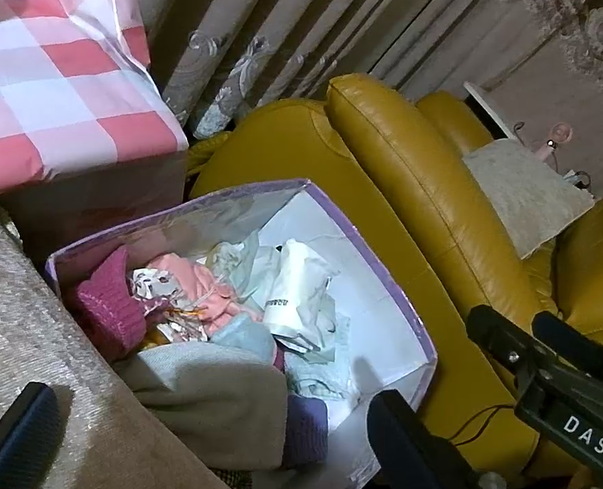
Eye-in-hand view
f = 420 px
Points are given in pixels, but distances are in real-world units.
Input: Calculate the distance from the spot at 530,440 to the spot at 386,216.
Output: 47.5 cm
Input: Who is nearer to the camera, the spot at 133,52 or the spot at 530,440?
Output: the spot at 133,52
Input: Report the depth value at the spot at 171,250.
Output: 36.9 cm
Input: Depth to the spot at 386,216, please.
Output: 63.1 cm
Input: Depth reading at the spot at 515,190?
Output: 93.5 cm
